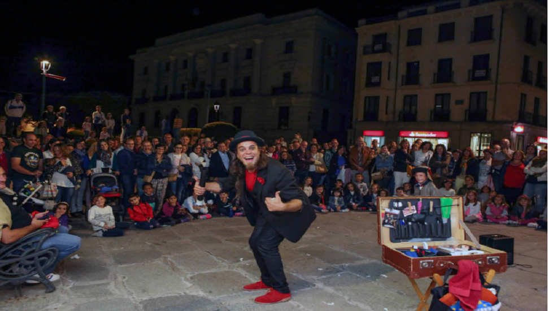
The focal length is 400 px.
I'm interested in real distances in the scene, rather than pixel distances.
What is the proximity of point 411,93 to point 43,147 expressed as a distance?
26.7 meters

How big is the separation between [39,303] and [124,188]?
5.01m

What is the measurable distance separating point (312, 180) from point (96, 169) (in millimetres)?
5749

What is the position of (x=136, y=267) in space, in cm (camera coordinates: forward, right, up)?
(520, -180, -146)

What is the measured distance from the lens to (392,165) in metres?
11.4

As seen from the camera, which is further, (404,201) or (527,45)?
(527,45)

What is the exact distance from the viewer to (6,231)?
12.6 feet

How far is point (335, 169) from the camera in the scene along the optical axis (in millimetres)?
11594

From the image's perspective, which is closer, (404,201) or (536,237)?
(404,201)

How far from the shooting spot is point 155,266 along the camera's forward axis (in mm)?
5246

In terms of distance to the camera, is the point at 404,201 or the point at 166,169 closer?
the point at 404,201

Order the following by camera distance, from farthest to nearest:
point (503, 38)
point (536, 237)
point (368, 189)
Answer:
1. point (503, 38)
2. point (368, 189)
3. point (536, 237)

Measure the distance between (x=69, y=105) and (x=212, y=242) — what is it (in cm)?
5121

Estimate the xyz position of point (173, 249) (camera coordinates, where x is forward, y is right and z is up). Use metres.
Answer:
(6.19, -1.57, -1.46)

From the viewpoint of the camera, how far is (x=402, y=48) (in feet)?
101

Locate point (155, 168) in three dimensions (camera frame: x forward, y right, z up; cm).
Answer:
(887, -266, -28)

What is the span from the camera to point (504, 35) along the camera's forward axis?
1030 inches

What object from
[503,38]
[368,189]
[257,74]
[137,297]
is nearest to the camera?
[137,297]

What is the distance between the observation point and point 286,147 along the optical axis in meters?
12.3

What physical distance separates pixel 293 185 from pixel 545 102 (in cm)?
3237

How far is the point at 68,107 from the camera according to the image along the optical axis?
50000 mm

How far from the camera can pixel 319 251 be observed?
20.6ft

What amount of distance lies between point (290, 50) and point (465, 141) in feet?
57.0
